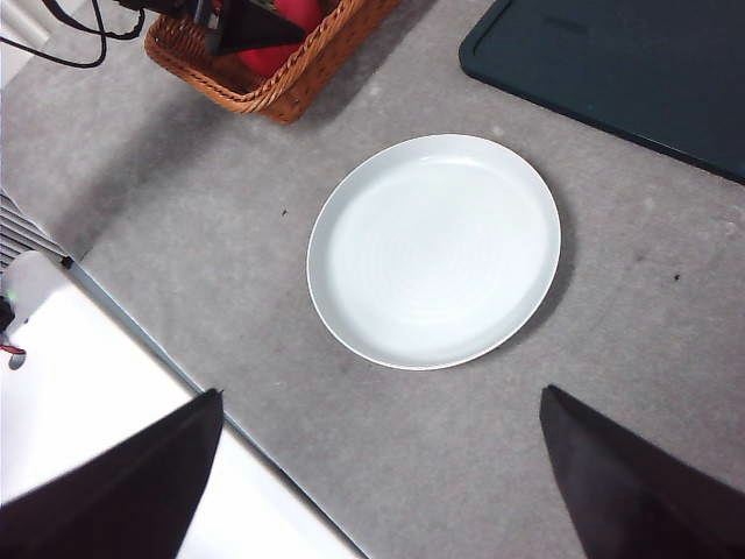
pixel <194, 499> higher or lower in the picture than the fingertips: lower
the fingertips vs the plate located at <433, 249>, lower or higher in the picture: lower
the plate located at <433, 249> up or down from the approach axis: down
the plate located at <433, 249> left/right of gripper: right
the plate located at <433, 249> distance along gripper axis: 26.6 cm
